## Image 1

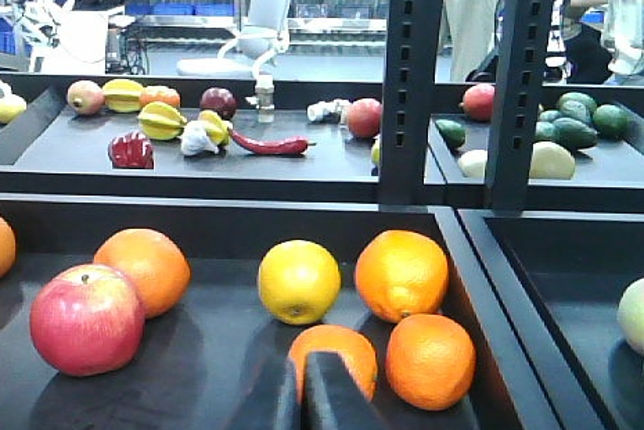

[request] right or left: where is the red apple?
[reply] left
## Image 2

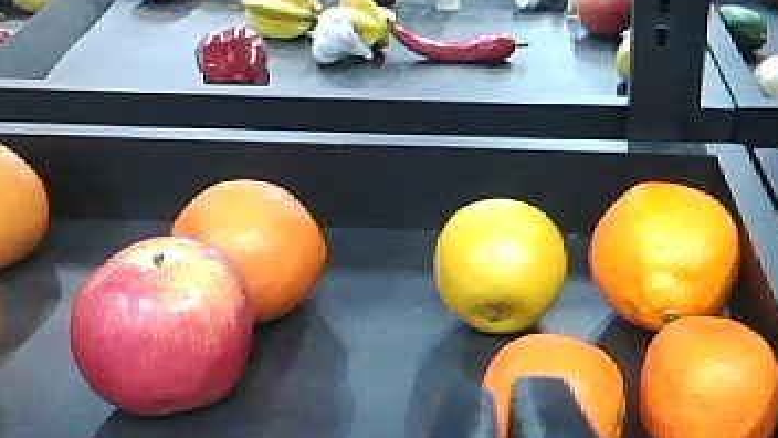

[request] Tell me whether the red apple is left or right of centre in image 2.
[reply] left
